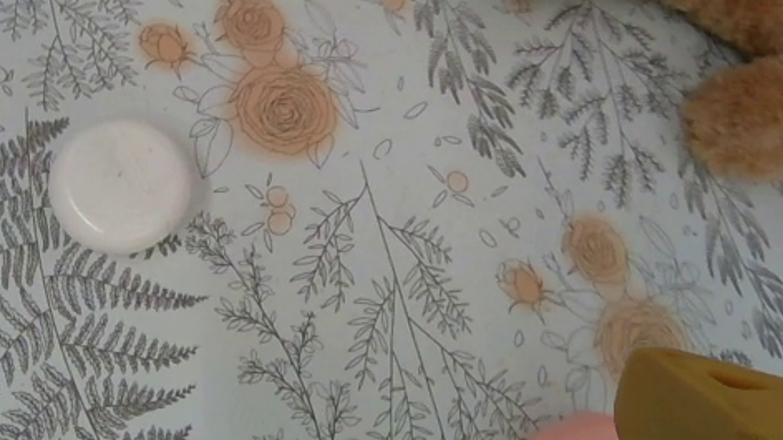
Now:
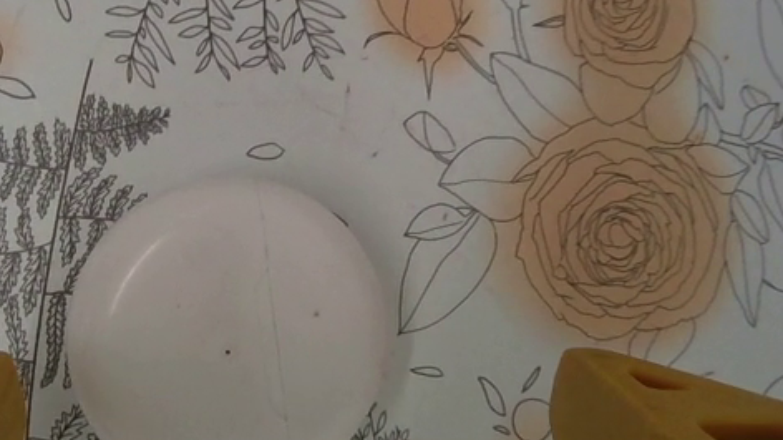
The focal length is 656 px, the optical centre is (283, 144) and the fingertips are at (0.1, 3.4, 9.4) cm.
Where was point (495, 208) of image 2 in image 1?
[225, 114]
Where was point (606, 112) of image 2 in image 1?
[259, 64]
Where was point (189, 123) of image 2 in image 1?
[78, 120]
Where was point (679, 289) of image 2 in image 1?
[319, 123]
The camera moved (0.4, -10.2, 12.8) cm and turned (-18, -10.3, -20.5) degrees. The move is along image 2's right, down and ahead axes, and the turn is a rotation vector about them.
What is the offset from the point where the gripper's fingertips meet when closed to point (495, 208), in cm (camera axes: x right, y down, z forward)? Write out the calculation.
In image 1: (225, 114)
Lens distortion: small
Corrected for the turn = (225, 114) rotated by (18, 10.3, 20.5) degrees = (396, -97)
Shift in y = -97 - 208 = -305 px
Pixels from centre = -97 - 144 = -241 px
Depth = (focal length × move down - pixels from centre × move ahead) / shift = (656 × (-10.2) - (-241) × 12.8) / (-305) = (-6691.2 - (-3084.8)) / (-305) = -3606.4 / (-305) = 11.8 cm
Right of the camera = (x - centre x) × depth / focal length = (495 - 283) × 11.8 / 656 = 3.8 cm
Down from the camera = (y - centre y) × depth / focal length = (208 - 144) × 11.8 / 656 = 1.2 cm
From the fingertips = (right, down, depth) - fingertips = (3.8, 1.2, 11.8) - (0.1, 3.4, 9.4) = (3.7, -2.2, 2.4) cm
Between the fingers? no
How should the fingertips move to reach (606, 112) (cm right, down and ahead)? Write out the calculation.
In image 1: (259, 64)
Lens distortion: small
Corrected for the turn = (259, 64) rotated by (18, 10.3, 20.5) degrees = (452, -141)
Shift in y = -141 - 112 = -253 px
Pixels from centre = -141 - 144 = -285 px
Depth = (focal length × move down - pixels from centre × move ahead) / shift = (656 × (-10.2) - (-285) × 12.8) / (-253) = (-6691.2 - (-3648)) / (-253) = -3043.2 / (-253) = 12.0 cm
Right of the camera = (x - centre x) × depth / focal length = (606 - 283) × 12.0 / 656 = 5.9 cm
Down from the camera = (y - centre y) × depth / focal length = (112 - 144) × 12.0 / 656 = -0.6 cm
From the fingertips = (right, down, depth) - fingertips = (5.9, -0.6, 12.0) - (0.1, 3.4, 9.4) = (5.8, -4.0, 2.6) cm
Between the fingers? no
